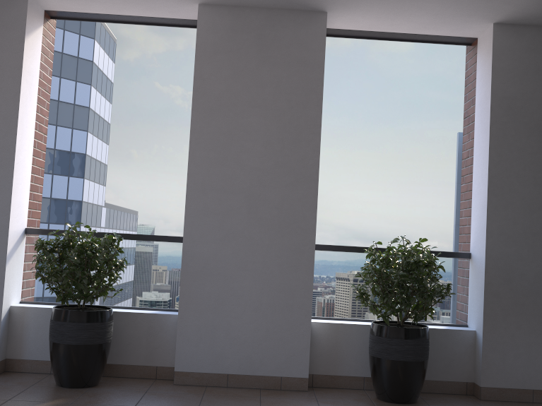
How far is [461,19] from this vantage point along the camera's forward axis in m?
4.84

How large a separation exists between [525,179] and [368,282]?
1480 millimetres

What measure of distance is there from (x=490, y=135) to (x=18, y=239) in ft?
12.3

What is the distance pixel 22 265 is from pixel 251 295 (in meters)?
1.88

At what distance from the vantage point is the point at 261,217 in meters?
4.75

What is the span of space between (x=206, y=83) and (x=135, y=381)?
2315 mm

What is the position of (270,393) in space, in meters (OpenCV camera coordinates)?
(0.00, 1.38, 4.54)

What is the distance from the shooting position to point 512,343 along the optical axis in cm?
472

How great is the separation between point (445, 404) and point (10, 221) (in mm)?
3483

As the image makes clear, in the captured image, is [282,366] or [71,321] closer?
[71,321]

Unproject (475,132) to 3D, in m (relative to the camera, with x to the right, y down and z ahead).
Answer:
(1.69, -0.58, 5.14)

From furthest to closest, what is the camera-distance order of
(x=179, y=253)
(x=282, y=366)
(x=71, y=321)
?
(x=179, y=253) → (x=282, y=366) → (x=71, y=321)

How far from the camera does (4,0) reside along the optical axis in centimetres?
483

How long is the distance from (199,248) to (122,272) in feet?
2.49

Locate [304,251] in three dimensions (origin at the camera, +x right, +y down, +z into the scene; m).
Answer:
(0.25, 0.37, 4.74)

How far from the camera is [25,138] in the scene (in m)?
4.94

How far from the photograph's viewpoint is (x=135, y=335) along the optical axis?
4.82m

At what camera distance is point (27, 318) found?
4.82 m

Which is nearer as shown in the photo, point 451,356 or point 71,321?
point 71,321

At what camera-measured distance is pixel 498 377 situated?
4699 mm

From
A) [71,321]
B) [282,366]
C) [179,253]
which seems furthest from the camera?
[179,253]

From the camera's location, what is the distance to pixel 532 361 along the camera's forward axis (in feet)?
15.4
